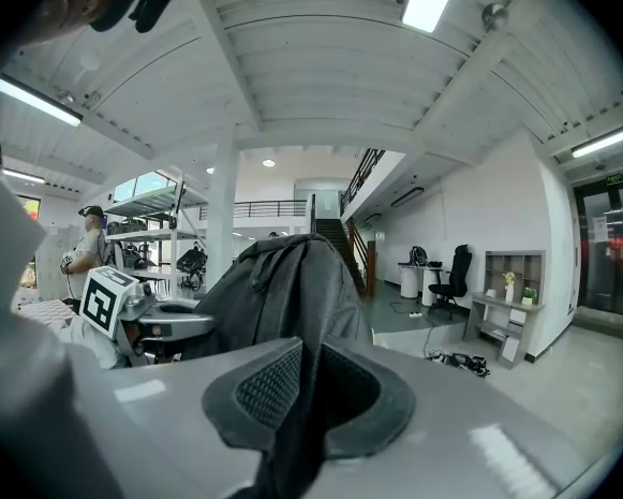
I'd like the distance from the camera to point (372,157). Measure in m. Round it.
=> 3.49 meters
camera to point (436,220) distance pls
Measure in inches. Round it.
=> 114 inches
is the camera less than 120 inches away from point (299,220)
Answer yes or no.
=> No
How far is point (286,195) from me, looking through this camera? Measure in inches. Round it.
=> 288 inches
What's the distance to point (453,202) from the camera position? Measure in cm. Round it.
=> 239 centimeters
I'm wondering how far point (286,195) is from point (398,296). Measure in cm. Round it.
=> 618 centimeters
